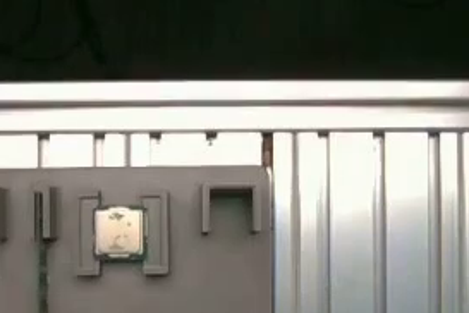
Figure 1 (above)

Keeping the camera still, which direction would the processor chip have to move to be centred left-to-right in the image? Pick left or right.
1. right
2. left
1.
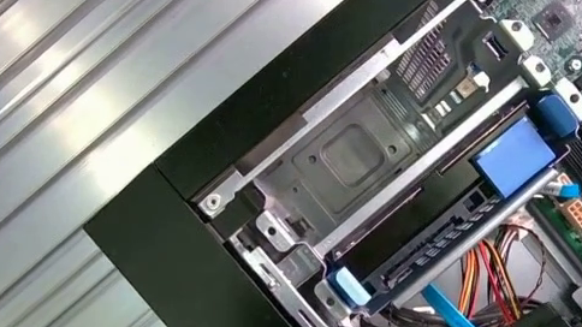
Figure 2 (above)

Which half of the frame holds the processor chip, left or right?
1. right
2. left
1.
